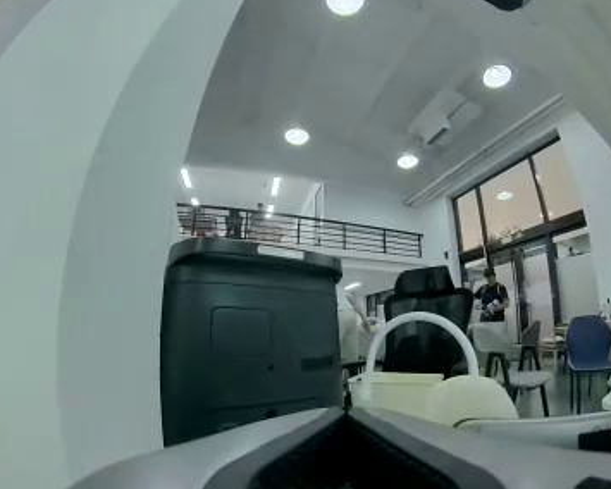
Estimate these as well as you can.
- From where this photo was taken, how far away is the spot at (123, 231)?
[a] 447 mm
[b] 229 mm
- b
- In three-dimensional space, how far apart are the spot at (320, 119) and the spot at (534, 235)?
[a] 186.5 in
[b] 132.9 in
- a
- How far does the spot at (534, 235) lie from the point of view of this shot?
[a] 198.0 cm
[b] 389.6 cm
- b
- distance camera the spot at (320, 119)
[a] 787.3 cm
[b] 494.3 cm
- b
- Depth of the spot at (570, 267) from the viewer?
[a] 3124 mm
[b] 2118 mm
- a
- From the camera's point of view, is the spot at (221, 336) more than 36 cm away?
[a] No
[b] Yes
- b
